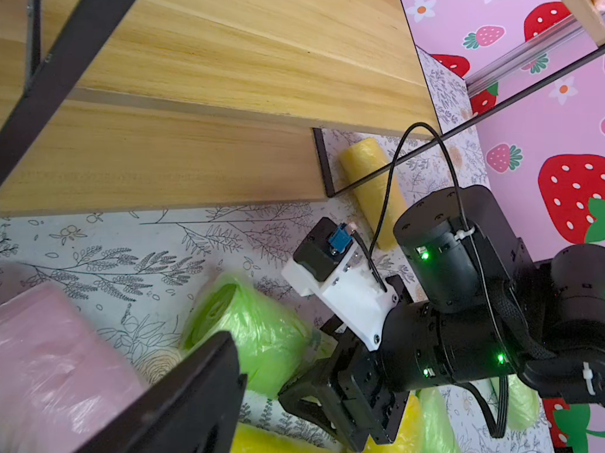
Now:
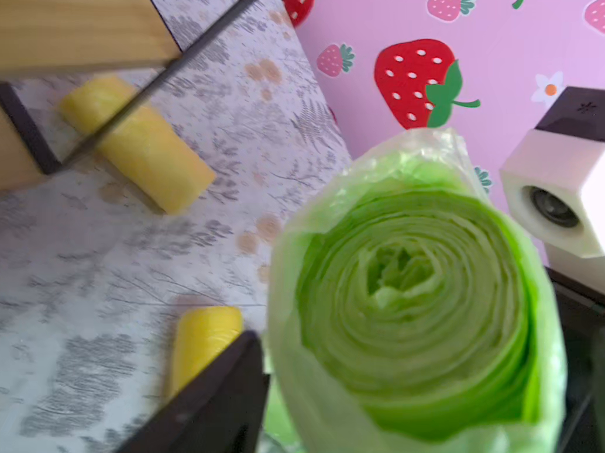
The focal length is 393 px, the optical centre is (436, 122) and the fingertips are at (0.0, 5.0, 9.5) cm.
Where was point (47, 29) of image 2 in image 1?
[385, 107]
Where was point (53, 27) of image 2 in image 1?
[389, 106]
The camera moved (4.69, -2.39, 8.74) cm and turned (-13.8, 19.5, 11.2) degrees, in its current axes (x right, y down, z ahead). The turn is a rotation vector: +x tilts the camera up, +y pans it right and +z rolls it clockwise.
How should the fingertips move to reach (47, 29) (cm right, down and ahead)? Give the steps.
Same point in image 1: (385, 107)
Lens distortion: small
Without the rotation = (385, 107) rotated by (13.8, -19.5, -11.2) degrees = (219, 28)
Disparity in x = 219 - 47 = 172 px
Pixels from centre = 219 - 436 = -217 px
Depth = (focal length * move right - pixels from centre * move ahead) / disparity = (393 * 4.69 - (-217) * 8.74) / 172 = (1843.17 - (-1896.58)) / 172 = 3739.75 / 172 = 21.7 cm
Right of the camera: about -21.5 cm
Down from the camera: about -4.9 cm
From the fingertips = (right, down, depth) - fingertips = (-21.5, -4.9, 21.7) - (0.0, 5.0, 9.5) = (-21.5, -9.9, 12.2) cm
Between the fingers? no
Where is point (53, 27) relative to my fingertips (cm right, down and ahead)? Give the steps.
Same point in image 1: (389, 106)
Lens distortion: small
Without the rotation = (389, 106) rotated by (13.8, -19.5, -11.2) degrees = (224, 26)
Disparity in x = 224 - 53 = 171 px
Pixels from centre = 224 - 436 = -212 px
Depth = (focal length * move right - pixels from centre * move ahead) / disparity = (393 * 4.69 - (-212) * 8.74) / 171 = (1843.17 - (-1852.88)) / 171 = 3696.05 / 171 = 21.6 cm
Right of the camera: about -21.1 cm
Down from the camera: about -5.0 cm
From the fingertips = (right, down, depth) - fingertips = (-21.1, -5.0, 21.6) - (0.0, 5.0, 9.5) = (-21.1, -10.0, 12.1) cm
Between the fingers? no
